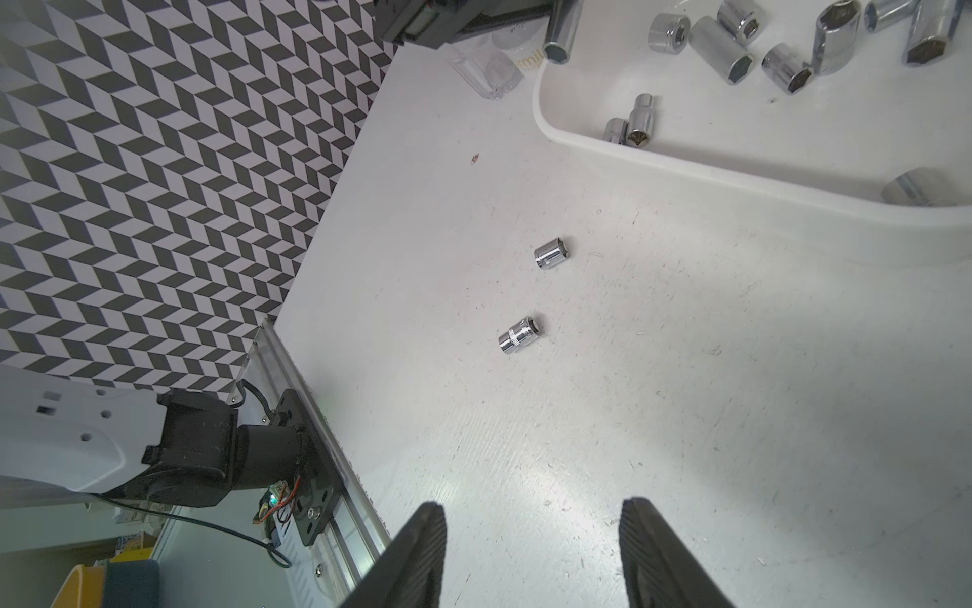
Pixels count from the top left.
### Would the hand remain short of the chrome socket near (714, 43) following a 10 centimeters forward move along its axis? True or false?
true

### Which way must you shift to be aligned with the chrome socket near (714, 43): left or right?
Going by the photo, right.

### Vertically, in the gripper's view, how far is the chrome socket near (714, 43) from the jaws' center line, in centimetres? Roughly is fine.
The chrome socket near (714, 43) is 13 centimeters up.

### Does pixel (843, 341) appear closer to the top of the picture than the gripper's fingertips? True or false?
True.

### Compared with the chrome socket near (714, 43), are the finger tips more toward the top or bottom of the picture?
The finger tips are nearer the bottom of the picture than the chrome socket near (714, 43).

